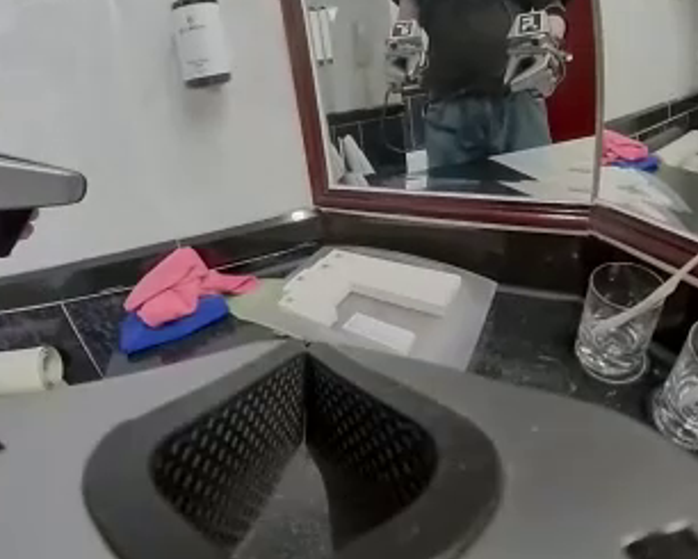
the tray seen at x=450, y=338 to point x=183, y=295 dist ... 36 cm
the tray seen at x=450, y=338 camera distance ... 38 cm
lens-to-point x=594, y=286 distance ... 34 cm
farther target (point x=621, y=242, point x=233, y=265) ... Point x=233, y=265
